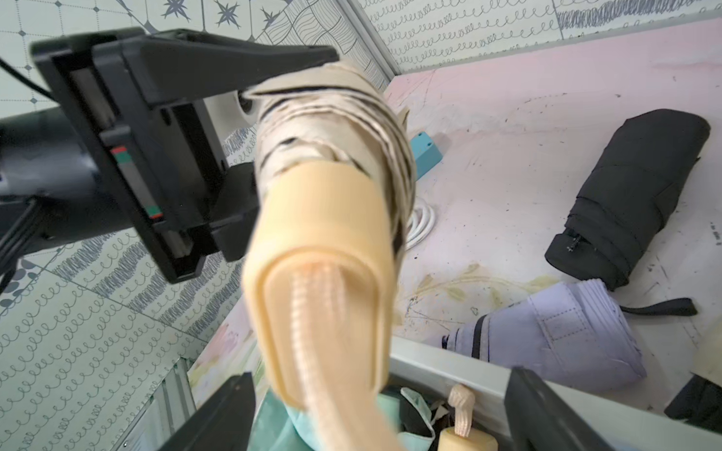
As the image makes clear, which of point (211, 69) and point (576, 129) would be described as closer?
point (211, 69)

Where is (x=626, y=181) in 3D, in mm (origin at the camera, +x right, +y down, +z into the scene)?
(217, -34, 254)

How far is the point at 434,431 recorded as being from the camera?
203 millimetres

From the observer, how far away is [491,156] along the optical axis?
1.397 feet

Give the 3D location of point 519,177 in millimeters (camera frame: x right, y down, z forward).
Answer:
(191, -55, 380)

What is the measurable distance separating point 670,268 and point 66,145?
1.245 ft

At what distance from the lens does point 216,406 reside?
3.24 inches

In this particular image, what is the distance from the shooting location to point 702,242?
24.0 cm

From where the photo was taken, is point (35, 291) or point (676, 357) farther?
point (35, 291)

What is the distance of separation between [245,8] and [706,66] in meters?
0.671

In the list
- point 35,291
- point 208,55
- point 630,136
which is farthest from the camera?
point 35,291

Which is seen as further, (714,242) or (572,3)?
(572,3)

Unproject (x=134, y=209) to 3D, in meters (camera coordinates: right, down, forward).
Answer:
(-0.091, -0.007, 0.136)

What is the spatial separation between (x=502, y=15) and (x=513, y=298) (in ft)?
1.456

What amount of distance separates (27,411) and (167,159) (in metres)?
0.662

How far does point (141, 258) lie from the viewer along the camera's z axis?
1.899 ft

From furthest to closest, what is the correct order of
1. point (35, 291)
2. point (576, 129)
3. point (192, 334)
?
point (192, 334) > point (35, 291) > point (576, 129)

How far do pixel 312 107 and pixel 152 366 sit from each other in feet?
2.291

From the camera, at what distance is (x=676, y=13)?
0.370m

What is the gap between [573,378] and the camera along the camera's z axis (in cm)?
22.7

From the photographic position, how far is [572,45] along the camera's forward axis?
0.435 metres

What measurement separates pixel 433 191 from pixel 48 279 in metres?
0.585

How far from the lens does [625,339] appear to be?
0.212 m
